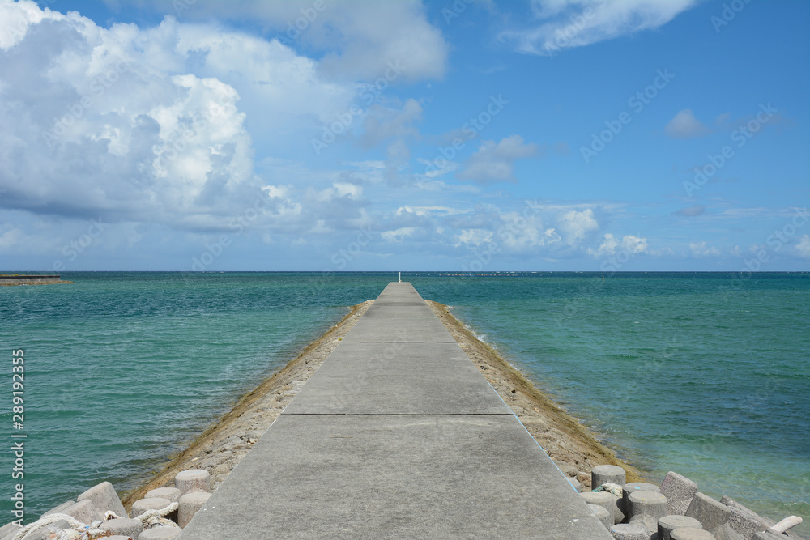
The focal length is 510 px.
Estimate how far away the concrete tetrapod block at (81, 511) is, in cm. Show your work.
Endpoints: (62, 513), (90, 499)
Real size ~ 22.8 cm
Size in pixels = sqrt((90 - 62)**2 + (513 - 499)**2) = 31 px
Distance from the camera = focal length * real size / size in pixels = 510 * 22.8 / 31 = 375.1 cm
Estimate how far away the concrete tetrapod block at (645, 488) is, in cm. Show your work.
Endpoints: (622, 500), (666, 500)
Real size ~ 35.1 cm
Size in pixels = 666 - 622 = 44 px
Distance from the camera = focal length * real size / size in pixels = 510 * 35.1 / 44 = 406.8 cm
